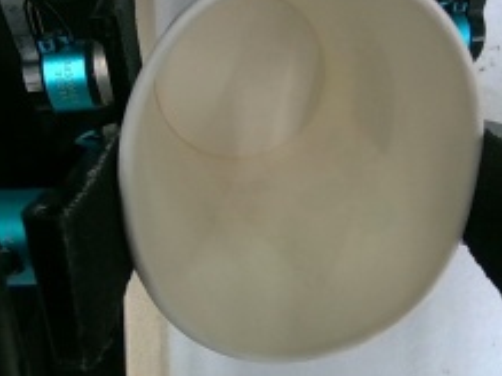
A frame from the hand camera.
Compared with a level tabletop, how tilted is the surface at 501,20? 0°
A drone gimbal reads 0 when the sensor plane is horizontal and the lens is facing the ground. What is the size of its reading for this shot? 9°
